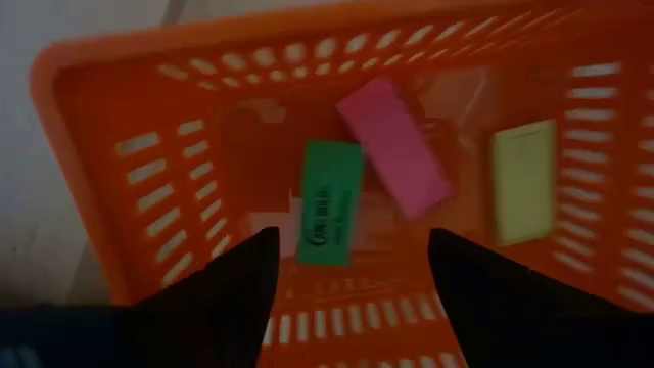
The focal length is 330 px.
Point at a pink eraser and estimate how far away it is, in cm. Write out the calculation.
Location: (373, 110)
Edge pixels: (360, 88), (432, 206)
Span in pixels = √((432 − 360)² + (206 − 88)²) = 138 px
Physical span ≈ 5.0 cm
Depth = focal length × physical span ÷ span in pixels = 330 × 5.0 ÷ 138 = 12.0 cm
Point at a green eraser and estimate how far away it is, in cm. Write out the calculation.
Location: (332, 157)
Edge pixels: (304, 201), (356, 205)
Span in pixels = √((356 − 304)² + (205 − 201)²) = 52 px
Physical span ≈ 1.9 cm
Depth = focal length × physical span ÷ span in pixels = 330 × 1.9 ÷ 52 = 12.1 cm
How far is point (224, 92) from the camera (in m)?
0.106
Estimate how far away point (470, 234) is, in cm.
13.7
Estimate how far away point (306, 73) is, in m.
0.095
